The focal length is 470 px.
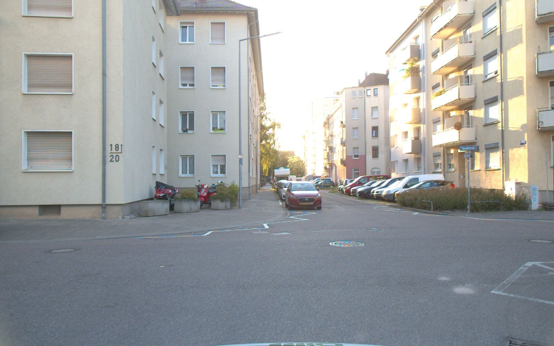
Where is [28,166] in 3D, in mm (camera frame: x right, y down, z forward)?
(-9482, -117, 17422)

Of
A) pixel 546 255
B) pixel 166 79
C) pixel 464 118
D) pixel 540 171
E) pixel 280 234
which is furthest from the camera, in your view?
pixel 464 118

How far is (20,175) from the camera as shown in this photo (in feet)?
56.3

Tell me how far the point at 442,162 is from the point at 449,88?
6.38 meters

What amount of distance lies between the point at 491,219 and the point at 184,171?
22454 millimetres

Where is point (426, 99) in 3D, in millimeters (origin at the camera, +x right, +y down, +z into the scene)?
(13136, -6076, 42273)

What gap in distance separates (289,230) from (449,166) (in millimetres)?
25843

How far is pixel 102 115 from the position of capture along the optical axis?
17499 millimetres

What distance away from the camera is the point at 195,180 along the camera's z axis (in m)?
34.2

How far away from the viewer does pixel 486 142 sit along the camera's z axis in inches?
1217

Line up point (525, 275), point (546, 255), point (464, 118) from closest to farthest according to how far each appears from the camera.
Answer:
point (525, 275), point (546, 255), point (464, 118)

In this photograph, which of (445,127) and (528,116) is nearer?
(528,116)

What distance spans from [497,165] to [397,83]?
23.1m

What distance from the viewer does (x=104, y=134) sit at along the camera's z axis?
57.1 feet

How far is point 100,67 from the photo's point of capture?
57.6ft

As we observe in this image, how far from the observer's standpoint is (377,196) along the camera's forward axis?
34751 millimetres

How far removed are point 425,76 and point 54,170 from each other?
33.9 meters

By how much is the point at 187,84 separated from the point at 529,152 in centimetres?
2312

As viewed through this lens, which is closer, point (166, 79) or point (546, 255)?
point (546, 255)

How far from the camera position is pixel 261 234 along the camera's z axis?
14424mm

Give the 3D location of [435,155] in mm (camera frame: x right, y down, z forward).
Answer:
(13346, -1215, 40384)

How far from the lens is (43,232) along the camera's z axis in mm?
15339

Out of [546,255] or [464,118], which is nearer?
[546,255]
